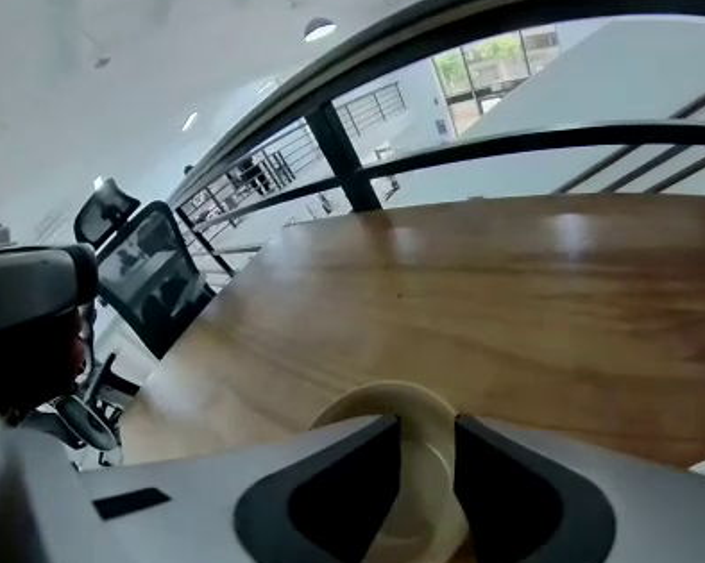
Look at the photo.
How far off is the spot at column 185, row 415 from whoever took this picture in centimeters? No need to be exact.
35 centimeters from the camera.
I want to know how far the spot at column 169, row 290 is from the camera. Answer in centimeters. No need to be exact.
Roughly 108 centimeters from the viewpoint.
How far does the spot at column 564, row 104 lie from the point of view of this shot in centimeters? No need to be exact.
112 centimeters from the camera.
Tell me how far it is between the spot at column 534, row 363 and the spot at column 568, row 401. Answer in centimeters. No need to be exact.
4 centimeters
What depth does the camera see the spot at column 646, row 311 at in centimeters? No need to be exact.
Roughly 13 centimeters.
